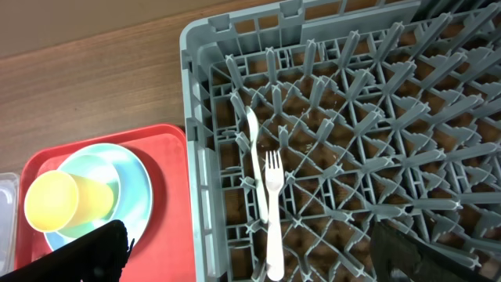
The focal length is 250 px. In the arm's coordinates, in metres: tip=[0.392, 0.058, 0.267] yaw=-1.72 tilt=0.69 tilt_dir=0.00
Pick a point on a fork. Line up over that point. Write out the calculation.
Fork: at (272, 211)
Spot straight below the gripper: (271, 214)
Error right in the picture ≈ 0.002 m
Error up in the picture ≈ 0.003 m
Picture right, in the arm's axes = (cos(yaw), sin(yaw)) = (cos(-1.72), sin(-1.72)) = (-0.149, -0.989)
Picture up, in the arm's axes = (-sin(yaw), cos(yaw)) = (0.989, -0.149)
Move = error right × picture right + error up × picture up = 0.002 × (-0.149, -0.989) + 0.003 × (0.989, -0.149) = (0.003, -0.002) m
Goal = tip + move = (0.392, 0.058) + (0.003, -0.002) = (0.395, 0.056) m
Length of the move = √(0.003² + (-0.002)²) = 0.004 m
Lined up before the move (within 0.02 m)? 0.004 < 0.02, so yes
